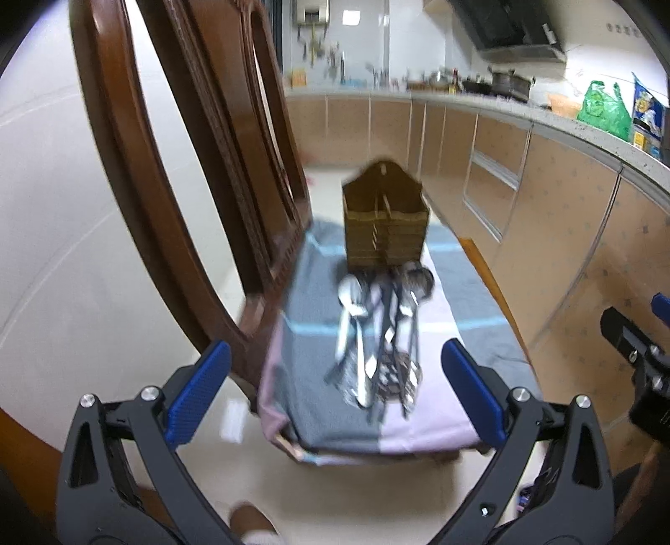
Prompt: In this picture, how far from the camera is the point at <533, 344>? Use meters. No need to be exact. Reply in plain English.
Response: The distance between the lens and the point at <533, 344> is 0.63 m.

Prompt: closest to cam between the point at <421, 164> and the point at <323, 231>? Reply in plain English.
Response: Between the point at <421, 164> and the point at <323, 231>, the one closer to the camera is the point at <323, 231>.

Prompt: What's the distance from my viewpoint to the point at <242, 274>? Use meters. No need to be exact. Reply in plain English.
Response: The depth of the point at <242, 274> is 0.29 m.

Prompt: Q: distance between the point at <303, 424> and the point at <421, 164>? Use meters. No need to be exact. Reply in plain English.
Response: The point at <303, 424> and the point at <421, 164> are 1.97 m apart.

